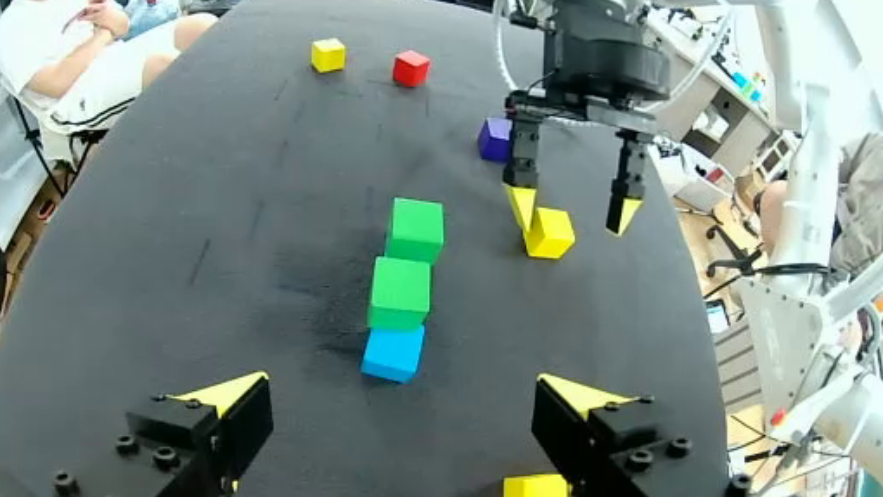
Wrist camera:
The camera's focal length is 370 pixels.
Q1. To help a person at the camera spot the small yellow cube near (x=551, y=238), should I tell them it's right or left of the red cube near (x=409, y=73)?
A1. right

Q2. Scanning the photo from left to right, which object comes up first: the red cube near (x=409, y=73) or the small yellow cube near (x=551, y=238)?
A2. the red cube

Q3. In a top-to-bottom list of what's in the photo, would the red cube near (x=409, y=73) be placed after the small yellow cube near (x=551, y=238)?
A3. no

